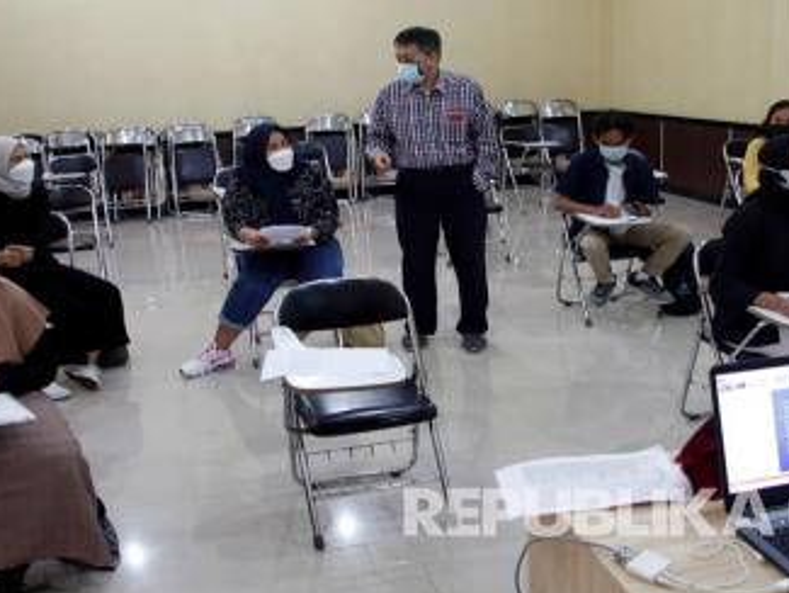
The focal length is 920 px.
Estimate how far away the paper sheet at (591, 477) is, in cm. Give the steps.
Endpoints: (498, 490), (681, 473)
Physical span: about 32.9 cm
Span in the image = sqrt((681 - 498)^2 + (490 - 473)^2) = 184 px
Depth = focal length * physical span / span in the image = 920 * 32.9 / 184 = 164.5 cm
